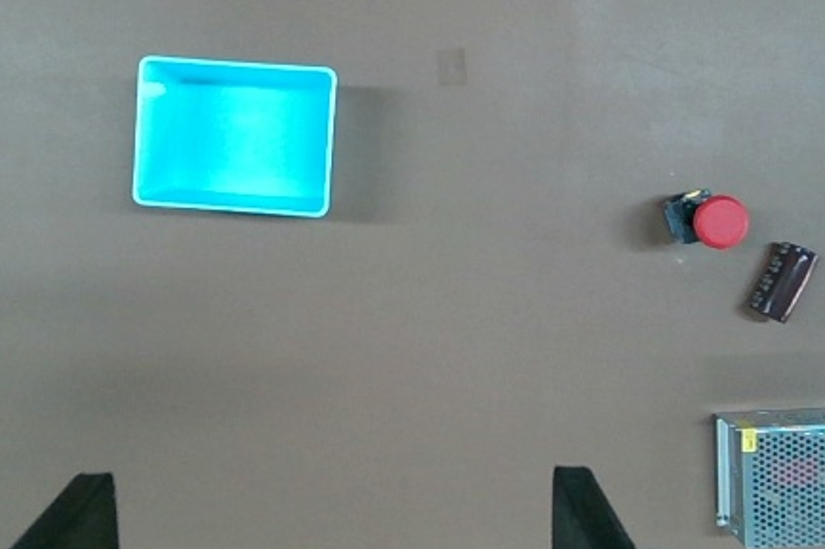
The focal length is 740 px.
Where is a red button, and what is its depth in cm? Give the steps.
Position in the image: (719, 220)
Edges: (702, 241), (740, 203)
Size in pixels = sqrt((740 - 702)^2 + (241 - 203)^2) = 54 px
Physical size ≈ 3.9 cm
Depth = focal length * physical size / size in pixels = 740 * 3.9 / 54 = 53.4 cm
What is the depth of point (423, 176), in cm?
60.7
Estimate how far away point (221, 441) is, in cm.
62.1
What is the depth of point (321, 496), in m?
0.623
